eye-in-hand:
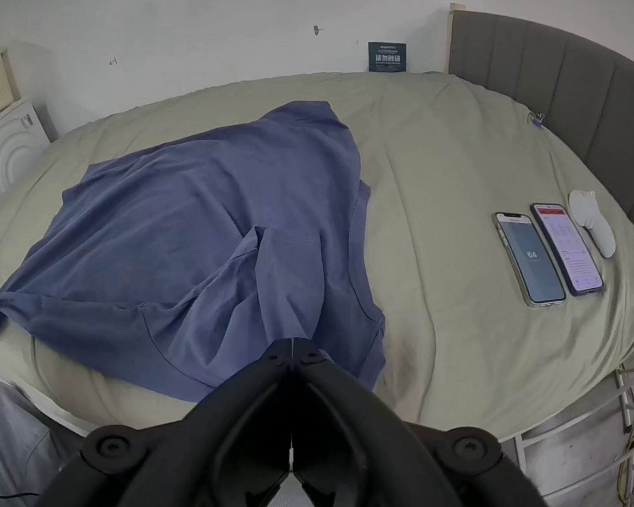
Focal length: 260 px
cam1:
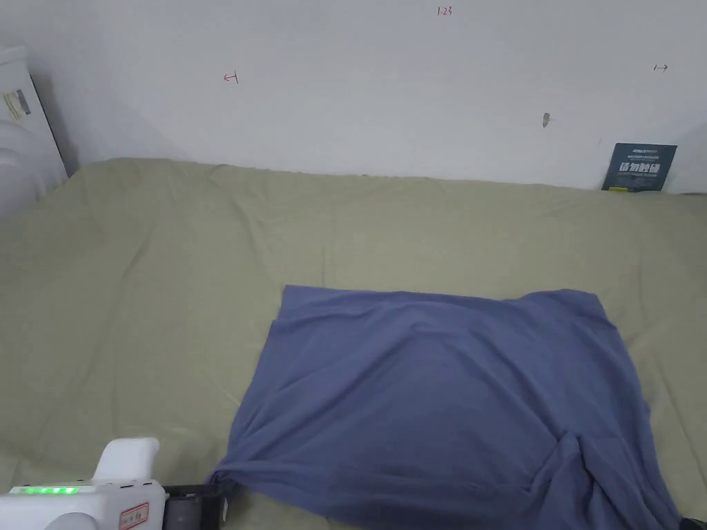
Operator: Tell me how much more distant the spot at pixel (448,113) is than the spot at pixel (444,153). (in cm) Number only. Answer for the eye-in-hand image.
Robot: 10.9
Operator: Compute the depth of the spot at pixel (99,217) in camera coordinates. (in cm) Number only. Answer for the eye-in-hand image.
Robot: 33.2
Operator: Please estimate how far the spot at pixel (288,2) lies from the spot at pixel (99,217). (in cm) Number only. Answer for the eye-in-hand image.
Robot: 105.6
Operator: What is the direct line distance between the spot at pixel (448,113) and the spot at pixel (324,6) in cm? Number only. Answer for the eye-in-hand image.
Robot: 74.9
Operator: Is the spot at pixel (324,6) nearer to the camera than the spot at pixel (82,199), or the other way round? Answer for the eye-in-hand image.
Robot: spot at pixel (82,199)
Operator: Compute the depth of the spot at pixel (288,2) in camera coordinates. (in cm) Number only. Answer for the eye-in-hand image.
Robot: 70.8
